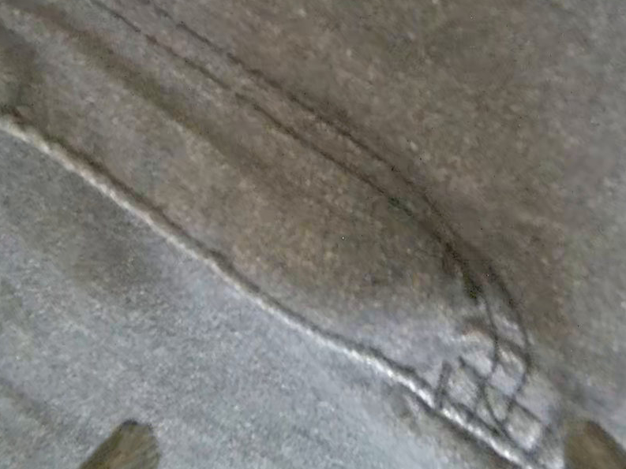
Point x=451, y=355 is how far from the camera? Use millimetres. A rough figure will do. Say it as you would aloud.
One hundred twelve millimetres.
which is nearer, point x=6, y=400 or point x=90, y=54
Point x=90, y=54.
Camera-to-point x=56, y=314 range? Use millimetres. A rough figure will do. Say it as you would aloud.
One hundred thirty-two millimetres.
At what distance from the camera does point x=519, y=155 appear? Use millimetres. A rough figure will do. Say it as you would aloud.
Ninety-six millimetres.
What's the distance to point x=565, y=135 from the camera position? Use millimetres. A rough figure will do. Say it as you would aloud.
Ninety-two millimetres.
